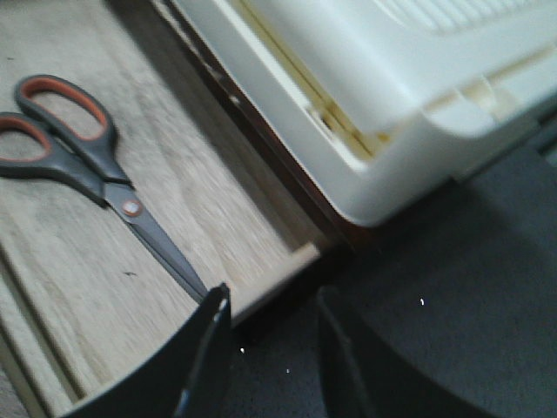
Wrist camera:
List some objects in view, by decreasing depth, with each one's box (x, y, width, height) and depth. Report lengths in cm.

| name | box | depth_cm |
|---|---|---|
| gray scissors | [0, 75, 207, 227] | 26.8 |
| wooden tray | [0, 0, 334, 416] | 23.2 |
| white plastic container | [174, 0, 383, 226] | 16.6 |

